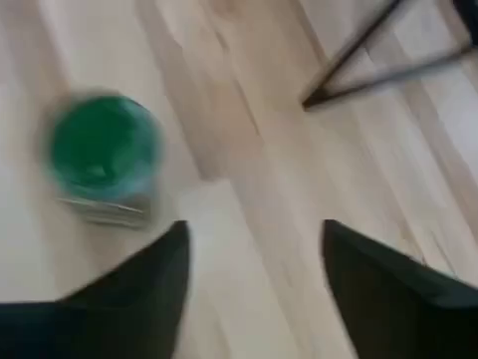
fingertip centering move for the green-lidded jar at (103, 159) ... Left by 0.058 meters, then up by 0.020 meters.
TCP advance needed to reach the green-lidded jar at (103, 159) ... 0.022 meters.
